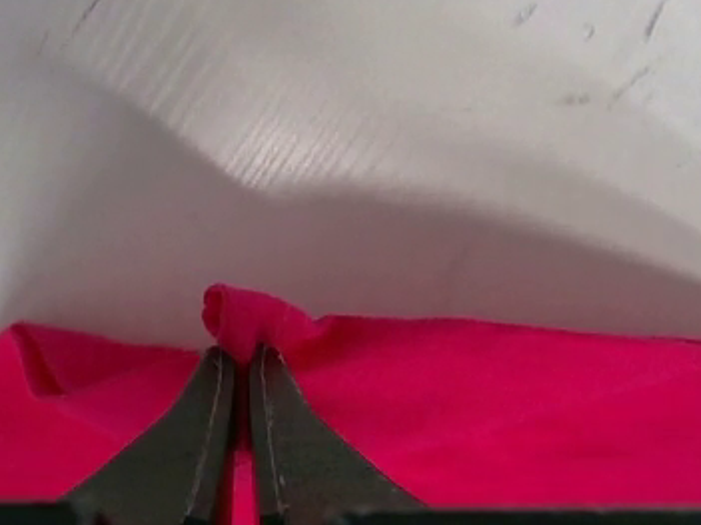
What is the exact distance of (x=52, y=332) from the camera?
0.203m

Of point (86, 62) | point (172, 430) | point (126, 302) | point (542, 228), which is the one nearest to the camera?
point (172, 430)

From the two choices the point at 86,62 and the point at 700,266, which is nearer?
the point at 86,62

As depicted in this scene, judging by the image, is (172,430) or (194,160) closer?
(172,430)

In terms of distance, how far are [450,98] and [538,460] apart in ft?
0.399

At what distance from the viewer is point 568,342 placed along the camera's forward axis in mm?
245

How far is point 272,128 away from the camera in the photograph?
204 millimetres

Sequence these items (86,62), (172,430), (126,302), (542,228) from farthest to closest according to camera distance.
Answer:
(542,228), (126,302), (86,62), (172,430)

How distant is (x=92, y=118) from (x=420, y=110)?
0.282ft

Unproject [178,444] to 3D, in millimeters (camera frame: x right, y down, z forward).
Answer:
(-21, 22, 91)

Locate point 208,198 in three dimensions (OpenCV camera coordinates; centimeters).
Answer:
(-3.9, -1.7, 20.5)

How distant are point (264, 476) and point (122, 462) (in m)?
0.016

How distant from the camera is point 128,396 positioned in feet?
0.656

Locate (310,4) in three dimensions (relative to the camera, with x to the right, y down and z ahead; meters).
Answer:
(-0.011, -0.065, 0.196)

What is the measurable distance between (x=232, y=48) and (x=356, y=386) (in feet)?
0.326

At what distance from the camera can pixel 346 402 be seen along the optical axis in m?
0.227

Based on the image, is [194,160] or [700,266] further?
[700,266]

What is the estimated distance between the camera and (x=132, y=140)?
0.195 m

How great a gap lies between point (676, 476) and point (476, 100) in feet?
0.486

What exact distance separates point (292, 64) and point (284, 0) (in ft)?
0.052

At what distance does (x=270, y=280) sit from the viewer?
21.7cm

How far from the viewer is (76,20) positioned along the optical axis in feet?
0.594

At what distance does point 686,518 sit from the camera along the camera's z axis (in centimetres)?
3.5
